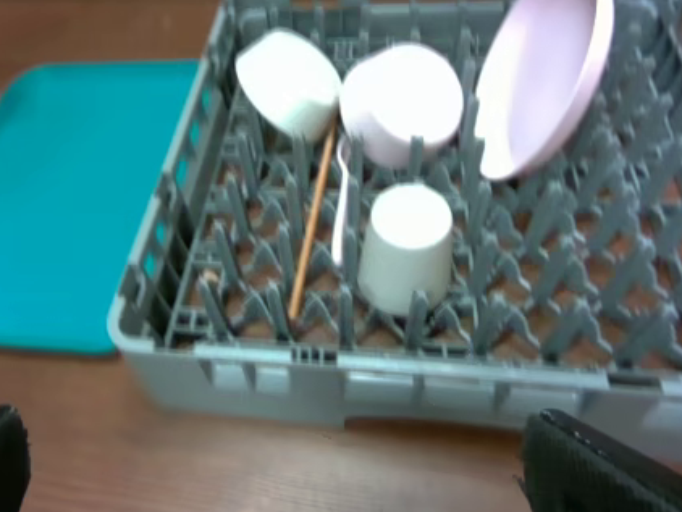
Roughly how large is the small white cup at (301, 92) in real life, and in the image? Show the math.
True size ≈ 10.9 cm
Edges: (252, 43), (331, 122)
Size in the image = sqrt((331 - 252)^2 + (122 - 43)^2) = 112 px
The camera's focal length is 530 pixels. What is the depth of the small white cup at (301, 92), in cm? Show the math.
Depth = focal length * true size / size in the image = 530 * 10.9 / 112 = 51.6 cm
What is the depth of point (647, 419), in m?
0.322
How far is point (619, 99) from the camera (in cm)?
53.5
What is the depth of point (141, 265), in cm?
41.4
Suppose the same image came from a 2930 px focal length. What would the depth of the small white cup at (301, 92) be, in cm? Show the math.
Depth = focal length * true size / size in the image = 2930 * 10.9 / 112 = 285.2 cm
